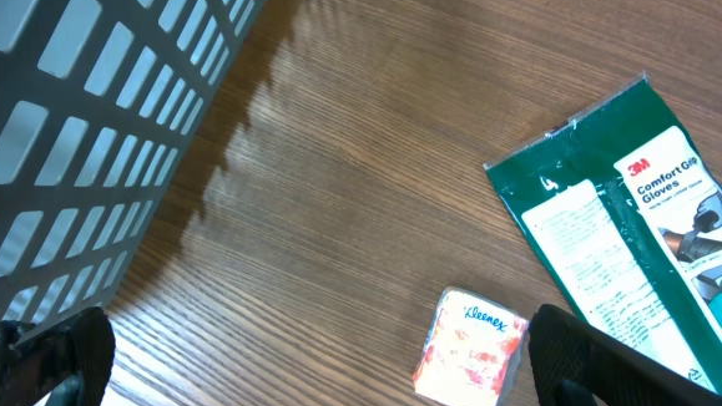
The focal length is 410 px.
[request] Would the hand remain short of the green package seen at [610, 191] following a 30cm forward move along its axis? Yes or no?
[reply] no
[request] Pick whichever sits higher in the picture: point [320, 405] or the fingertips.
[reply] the fingertips
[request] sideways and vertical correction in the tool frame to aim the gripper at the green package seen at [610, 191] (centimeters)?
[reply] right by 20.2 / down by 5.5
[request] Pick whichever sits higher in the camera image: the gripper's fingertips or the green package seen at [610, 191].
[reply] the green package seen at [610, 191]
